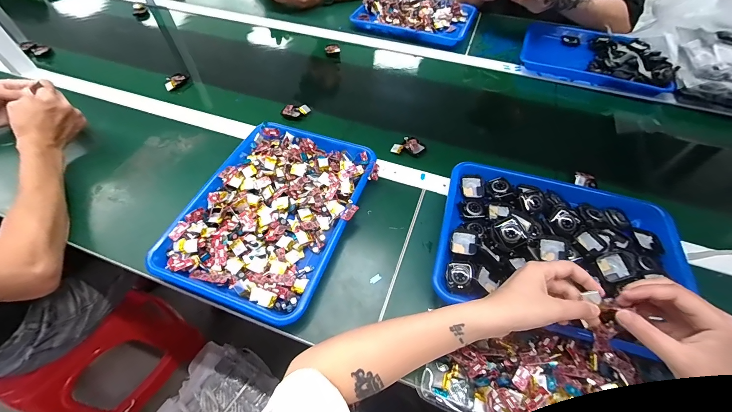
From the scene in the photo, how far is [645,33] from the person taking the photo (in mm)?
651

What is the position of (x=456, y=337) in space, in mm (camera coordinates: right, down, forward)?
(97, 141, 332)

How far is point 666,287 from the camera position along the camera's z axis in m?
0.299

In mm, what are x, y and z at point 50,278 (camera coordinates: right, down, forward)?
(-454, 104, 446)

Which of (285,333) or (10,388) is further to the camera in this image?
(10,388)

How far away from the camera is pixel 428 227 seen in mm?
493

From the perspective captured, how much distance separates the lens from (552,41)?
2.492 ft

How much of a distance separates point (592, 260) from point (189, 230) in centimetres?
56.9

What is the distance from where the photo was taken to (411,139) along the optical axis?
59.9cm

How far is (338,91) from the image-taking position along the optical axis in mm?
1382

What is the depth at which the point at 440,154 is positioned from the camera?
1.984ft

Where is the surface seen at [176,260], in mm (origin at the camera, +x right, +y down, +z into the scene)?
(-270, 77, 440)

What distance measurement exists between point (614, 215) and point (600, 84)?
354 mm

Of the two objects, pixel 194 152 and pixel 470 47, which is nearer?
pixel 194 152

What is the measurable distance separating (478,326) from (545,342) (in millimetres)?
113

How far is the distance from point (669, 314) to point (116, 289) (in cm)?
98.0

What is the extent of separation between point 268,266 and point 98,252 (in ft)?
0.932

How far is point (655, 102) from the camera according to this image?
0.619 m

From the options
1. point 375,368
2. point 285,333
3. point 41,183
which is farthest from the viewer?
point 41,183

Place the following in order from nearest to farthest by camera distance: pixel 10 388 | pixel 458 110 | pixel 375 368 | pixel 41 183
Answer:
1. pixel 375 368
2. pixel 41 183
3. pixel 10 388
4. pixel 458 110

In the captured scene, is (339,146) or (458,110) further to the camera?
(458,110)

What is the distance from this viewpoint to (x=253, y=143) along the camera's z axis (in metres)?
0.572

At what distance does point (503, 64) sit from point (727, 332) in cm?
64.2
